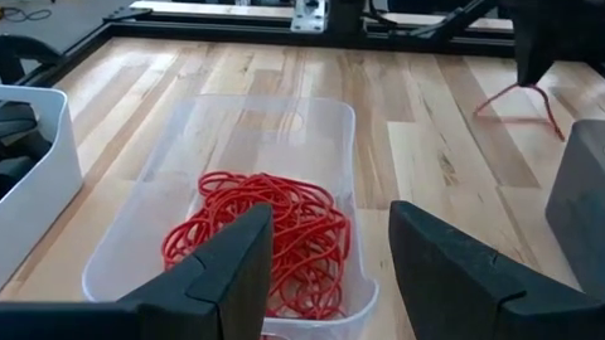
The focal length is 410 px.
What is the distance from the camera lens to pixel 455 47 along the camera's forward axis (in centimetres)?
60.0

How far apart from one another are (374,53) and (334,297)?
16.90 inches

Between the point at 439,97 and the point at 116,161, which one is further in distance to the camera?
the point at 439,97

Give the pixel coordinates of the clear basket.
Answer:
[145,249]

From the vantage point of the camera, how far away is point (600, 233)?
262mm

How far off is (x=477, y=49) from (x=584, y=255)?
40.4 centimetres

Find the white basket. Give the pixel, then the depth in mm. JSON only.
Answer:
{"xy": [6, 223], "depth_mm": 264}

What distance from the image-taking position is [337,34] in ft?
1.985

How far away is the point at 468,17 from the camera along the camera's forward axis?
574mm

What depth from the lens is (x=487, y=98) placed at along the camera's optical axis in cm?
50.0

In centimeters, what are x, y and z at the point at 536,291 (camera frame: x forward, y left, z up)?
(6.2, -3.5, -1.8)

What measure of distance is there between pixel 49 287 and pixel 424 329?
0.905ft

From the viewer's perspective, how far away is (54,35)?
9.648ft

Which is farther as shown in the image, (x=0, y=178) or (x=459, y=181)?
(x=459, y=181)

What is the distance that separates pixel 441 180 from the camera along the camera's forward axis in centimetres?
37.6

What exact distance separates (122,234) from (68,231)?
43 millimetres

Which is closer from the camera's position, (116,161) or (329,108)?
(116,161)

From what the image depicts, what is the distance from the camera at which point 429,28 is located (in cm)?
60.1

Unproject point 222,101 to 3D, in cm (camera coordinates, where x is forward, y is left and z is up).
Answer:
(47.9, 9.5, 8.1)
